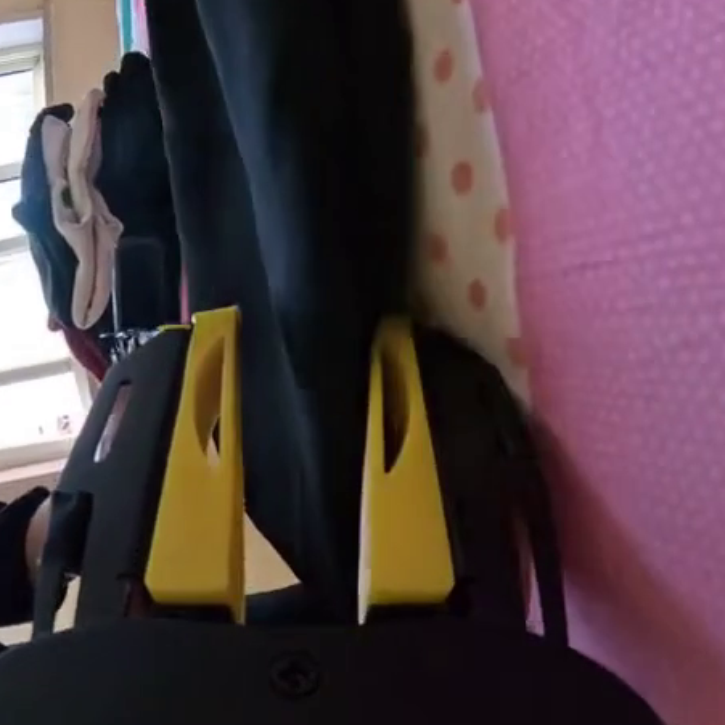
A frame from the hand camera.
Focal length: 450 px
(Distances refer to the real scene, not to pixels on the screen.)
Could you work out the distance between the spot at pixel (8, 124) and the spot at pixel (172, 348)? 177.9 centimeters
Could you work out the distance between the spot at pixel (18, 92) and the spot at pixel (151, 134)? 137.2 centimeters
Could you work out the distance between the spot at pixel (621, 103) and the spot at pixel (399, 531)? 7.3 centimeters
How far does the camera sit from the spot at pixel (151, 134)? 44.8 centimeters
